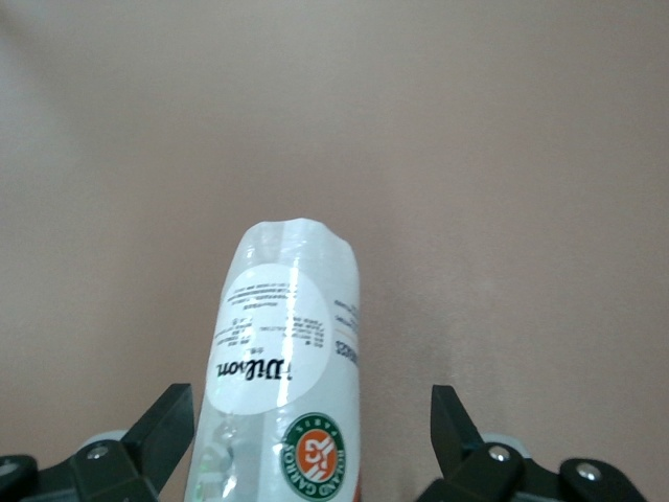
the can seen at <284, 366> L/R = left
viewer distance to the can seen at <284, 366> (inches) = 7
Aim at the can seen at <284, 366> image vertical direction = up
